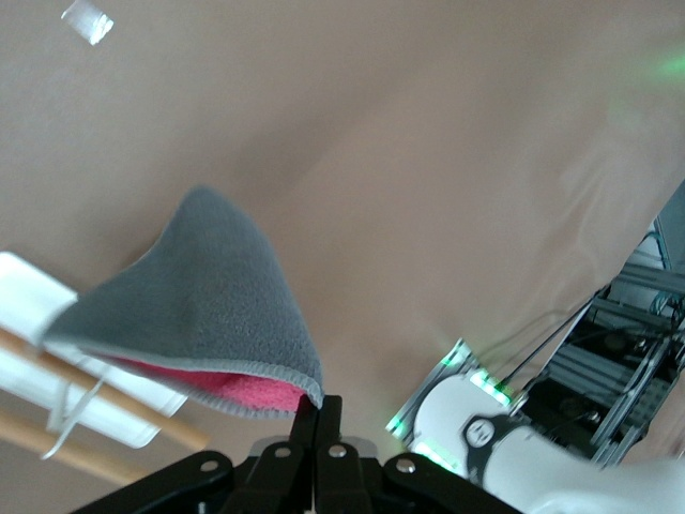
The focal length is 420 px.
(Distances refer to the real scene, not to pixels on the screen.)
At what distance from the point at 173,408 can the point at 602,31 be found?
0.898 m

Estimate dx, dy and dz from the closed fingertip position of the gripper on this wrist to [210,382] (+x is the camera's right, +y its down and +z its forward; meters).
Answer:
(-0.047, -0.011, 0.010)

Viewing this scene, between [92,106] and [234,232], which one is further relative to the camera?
[92,106]

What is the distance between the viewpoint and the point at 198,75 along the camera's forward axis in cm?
42.4

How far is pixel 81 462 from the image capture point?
0.318 metres

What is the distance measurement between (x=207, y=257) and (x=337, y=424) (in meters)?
0.113

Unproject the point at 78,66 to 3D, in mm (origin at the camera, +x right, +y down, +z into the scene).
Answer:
(-243, -177, 375)

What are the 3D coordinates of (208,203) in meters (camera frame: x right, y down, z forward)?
(-0.087, -0.037, 0.262)

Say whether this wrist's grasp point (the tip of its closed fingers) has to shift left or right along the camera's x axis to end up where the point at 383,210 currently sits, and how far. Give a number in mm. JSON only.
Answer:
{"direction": "right", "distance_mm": 63}

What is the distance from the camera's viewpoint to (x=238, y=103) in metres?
0.450

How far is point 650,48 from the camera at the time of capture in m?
0.799

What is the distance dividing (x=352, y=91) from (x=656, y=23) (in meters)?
0.693

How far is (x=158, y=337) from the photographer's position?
175 millimetres

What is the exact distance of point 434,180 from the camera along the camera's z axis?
0.606 metres

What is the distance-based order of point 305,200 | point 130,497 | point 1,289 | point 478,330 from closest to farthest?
point 130,497
point 1,289
point 305,200
point 478,330

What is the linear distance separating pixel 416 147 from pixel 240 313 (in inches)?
18.38

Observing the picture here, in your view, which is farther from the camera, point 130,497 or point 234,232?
point 234,232

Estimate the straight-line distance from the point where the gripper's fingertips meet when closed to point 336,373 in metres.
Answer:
0.443

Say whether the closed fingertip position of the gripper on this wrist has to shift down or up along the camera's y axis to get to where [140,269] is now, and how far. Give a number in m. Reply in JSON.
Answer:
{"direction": "up", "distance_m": 0.058}

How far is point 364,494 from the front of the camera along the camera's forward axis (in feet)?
0.302

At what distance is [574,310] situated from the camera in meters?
0.870

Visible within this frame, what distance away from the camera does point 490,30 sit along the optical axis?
599 mm

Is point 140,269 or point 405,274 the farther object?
point 405,274

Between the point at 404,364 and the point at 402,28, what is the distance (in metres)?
0.481

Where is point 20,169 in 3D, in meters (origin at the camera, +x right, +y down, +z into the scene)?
(-0.293, -0.083, 0.370)

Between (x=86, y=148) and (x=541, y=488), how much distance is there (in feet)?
2.115

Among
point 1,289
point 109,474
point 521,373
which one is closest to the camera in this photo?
point 109,474
